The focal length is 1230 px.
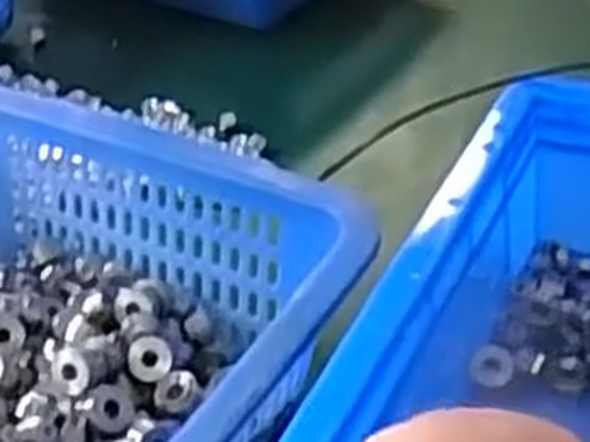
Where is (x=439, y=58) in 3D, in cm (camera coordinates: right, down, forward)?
(10.3, -11.6, 87.5)

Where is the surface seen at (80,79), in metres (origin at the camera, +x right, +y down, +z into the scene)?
(-0.155, -0.102, 0.878)

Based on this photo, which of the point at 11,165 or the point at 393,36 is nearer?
the point at 11,165

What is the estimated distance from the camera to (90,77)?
87.8 cm

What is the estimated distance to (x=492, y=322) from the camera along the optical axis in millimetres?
585

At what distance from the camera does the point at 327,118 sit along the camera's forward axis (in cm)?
83.1

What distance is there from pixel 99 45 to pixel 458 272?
0.464 metres

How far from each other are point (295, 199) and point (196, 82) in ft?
1.113

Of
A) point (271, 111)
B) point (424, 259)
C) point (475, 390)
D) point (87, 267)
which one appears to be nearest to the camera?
point (424, 259)

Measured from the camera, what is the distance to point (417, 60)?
875 millimetres

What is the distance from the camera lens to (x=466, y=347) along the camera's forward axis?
0.563 m

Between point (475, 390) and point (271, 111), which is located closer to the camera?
point (475, 390)

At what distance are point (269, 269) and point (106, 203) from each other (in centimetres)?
9.7

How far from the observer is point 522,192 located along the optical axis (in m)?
0.606

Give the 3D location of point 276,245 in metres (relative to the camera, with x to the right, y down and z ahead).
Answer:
(-0.009, 0.011, 0.565)

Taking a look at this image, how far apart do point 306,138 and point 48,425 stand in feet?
1.160

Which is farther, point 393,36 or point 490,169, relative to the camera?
point 393,36

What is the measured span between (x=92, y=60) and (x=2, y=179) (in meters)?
0.267

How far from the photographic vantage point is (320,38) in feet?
2.956

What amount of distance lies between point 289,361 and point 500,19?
49.3 centimetres

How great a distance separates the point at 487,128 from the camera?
1.916 ft

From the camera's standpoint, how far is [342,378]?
1.507 ft

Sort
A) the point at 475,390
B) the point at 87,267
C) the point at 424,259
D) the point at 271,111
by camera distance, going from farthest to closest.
the point at 271,111
the point at 87,267
the point at 475,390
the point at 424,259
